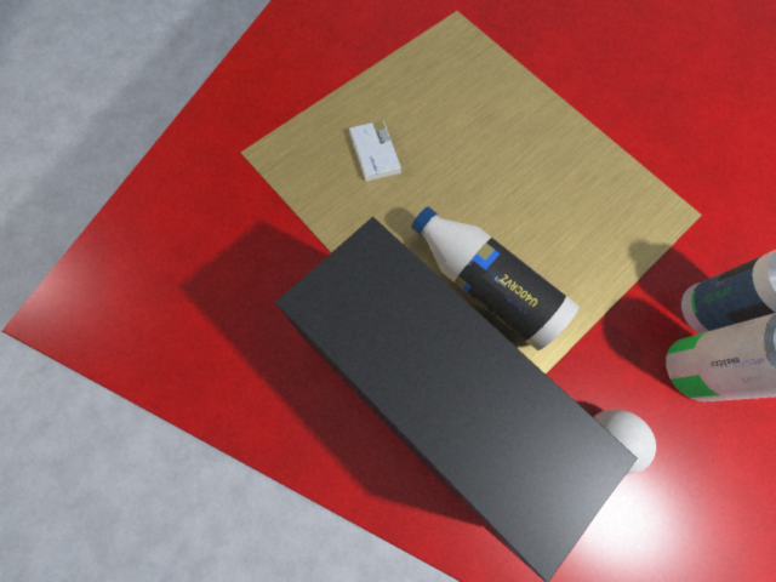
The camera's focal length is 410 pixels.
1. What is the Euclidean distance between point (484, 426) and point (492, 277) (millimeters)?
164
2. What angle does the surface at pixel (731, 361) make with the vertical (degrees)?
0
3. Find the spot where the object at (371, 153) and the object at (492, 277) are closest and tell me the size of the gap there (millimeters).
70
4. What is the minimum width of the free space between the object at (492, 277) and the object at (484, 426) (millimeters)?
50
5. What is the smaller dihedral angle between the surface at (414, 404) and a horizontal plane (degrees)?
0
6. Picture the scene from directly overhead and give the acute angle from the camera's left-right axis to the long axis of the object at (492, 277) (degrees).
42
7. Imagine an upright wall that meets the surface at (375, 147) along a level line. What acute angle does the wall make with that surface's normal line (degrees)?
0
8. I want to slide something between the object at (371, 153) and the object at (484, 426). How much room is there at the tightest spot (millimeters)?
120
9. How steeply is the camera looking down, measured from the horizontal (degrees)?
72
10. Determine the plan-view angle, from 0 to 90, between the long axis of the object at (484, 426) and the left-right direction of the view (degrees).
45
